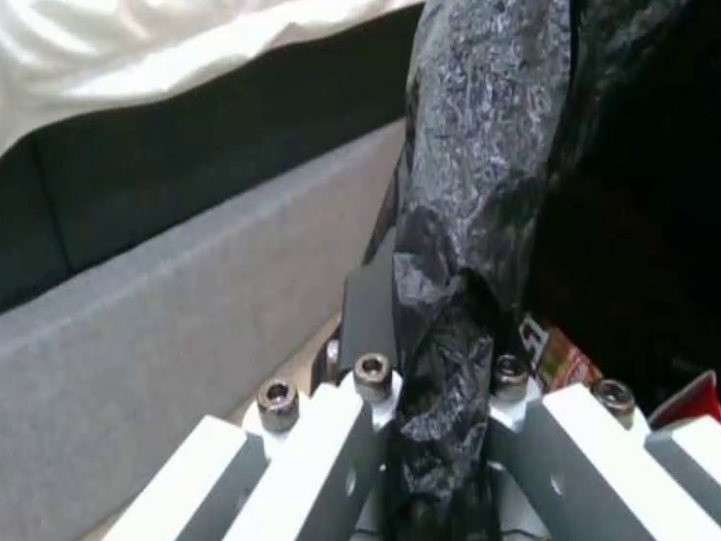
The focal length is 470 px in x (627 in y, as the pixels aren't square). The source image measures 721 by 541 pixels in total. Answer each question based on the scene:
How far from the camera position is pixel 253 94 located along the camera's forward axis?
1.634 ft

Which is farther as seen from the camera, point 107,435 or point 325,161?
point 325,161

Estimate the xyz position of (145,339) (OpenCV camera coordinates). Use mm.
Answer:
(-202, 48, 453)

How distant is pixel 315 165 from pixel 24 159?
302 mm

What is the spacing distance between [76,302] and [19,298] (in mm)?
40

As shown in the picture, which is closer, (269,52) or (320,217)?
(269,52)

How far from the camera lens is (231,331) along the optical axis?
0.524 meters

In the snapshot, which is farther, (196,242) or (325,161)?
(325,161)

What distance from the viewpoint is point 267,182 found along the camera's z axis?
54.9 cm

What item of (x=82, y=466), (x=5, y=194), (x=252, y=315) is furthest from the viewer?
(x=252, y=315)

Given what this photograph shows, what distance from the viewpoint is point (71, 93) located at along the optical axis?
34.6 cm

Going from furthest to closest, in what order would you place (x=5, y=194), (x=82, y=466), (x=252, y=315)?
(x=252, y=315) > (x=82, y=466) > (x=5, y=194)

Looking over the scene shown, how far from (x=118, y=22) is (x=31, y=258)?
0.167m

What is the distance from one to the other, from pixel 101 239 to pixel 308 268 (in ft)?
0.793

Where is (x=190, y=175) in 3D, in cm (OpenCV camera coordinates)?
(-17.0, -7.1, 47.5)

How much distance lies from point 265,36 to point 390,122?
28.4 cm

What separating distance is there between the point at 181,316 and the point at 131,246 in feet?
0.226

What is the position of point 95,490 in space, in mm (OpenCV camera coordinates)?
(-247, 153, 450)

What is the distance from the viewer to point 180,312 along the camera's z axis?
1.549ft

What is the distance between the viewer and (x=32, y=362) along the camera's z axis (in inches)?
15.36

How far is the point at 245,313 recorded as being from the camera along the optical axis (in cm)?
53.4

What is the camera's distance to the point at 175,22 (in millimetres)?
375

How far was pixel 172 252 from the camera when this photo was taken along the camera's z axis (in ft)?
1.523
